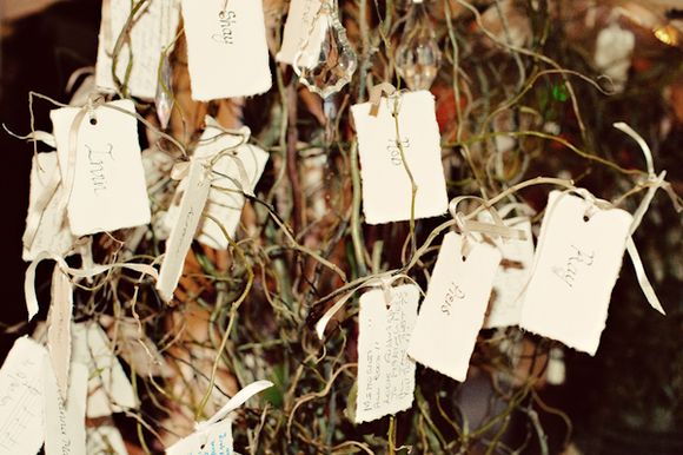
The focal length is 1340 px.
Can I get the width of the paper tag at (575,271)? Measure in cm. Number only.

5

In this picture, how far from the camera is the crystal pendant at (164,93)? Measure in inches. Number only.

35

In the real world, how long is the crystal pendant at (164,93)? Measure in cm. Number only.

5

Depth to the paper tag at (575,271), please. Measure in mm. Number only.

788

